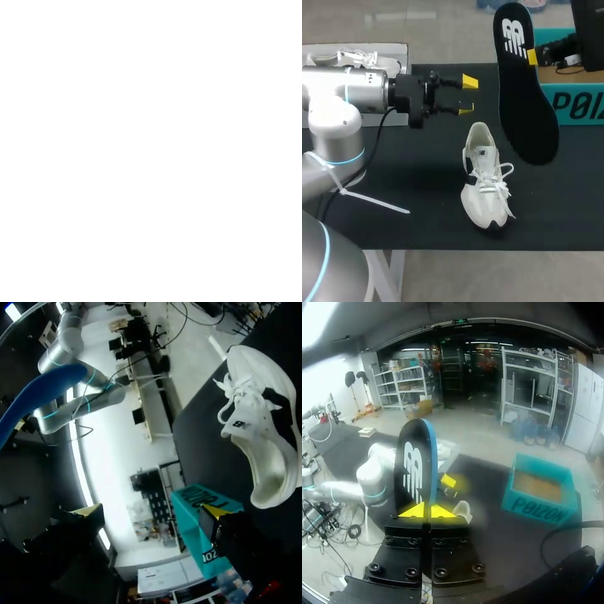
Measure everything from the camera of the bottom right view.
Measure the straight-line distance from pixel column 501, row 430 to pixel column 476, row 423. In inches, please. Estimated: 24.0 inches.
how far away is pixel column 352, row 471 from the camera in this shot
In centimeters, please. Pixel column 352, row 471 sits about 82.3 centimeters away.
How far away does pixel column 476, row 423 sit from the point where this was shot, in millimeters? 3053 millimeters or so.
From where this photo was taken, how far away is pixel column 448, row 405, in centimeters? About 418.8 centimeters.
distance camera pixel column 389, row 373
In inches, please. The depth is 148.8 inches.
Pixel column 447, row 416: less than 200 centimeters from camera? No.
